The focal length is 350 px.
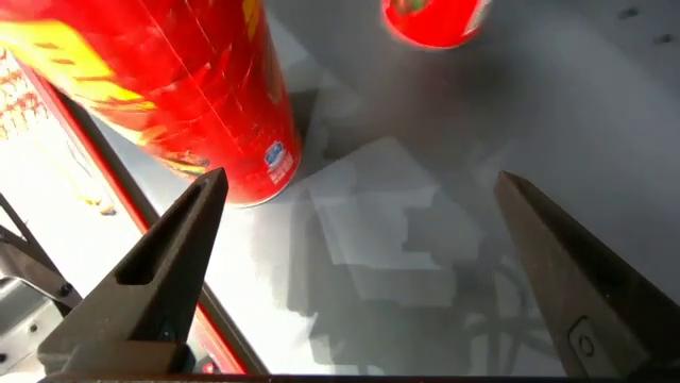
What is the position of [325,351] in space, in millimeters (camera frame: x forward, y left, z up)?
(184, 7, -86)

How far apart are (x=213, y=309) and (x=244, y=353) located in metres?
0.029

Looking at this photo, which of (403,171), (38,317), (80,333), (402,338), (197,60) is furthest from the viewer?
(38,317)

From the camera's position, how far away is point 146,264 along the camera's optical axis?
8.3 centimetres

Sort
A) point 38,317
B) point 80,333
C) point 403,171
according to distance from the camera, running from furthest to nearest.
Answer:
point 38,317
point 403,171
point 80,333

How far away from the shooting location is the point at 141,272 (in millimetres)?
81

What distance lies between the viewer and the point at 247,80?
11.0 cm

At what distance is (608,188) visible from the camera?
0.724ft

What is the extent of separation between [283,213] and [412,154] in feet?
0.294

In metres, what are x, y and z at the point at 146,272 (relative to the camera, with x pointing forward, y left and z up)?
(0.082, 0.046, -0.020)

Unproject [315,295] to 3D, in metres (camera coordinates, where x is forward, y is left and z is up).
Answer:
(0.193, 0.013, -0.058)

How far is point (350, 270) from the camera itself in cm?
19.8

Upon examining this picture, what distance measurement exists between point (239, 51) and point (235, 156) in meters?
0.049

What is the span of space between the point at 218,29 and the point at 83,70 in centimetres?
3.1

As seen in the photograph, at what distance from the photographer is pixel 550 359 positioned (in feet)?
0.613

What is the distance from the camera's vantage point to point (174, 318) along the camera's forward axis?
81mm

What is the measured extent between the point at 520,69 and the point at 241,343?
0.834 ft

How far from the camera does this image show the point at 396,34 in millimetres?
250

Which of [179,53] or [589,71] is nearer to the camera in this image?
[179,53]

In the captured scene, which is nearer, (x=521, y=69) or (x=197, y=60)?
(x=197, y=60)

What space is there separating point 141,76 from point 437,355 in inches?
7.26

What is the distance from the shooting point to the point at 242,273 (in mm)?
195

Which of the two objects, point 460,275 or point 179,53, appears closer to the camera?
point 179,53
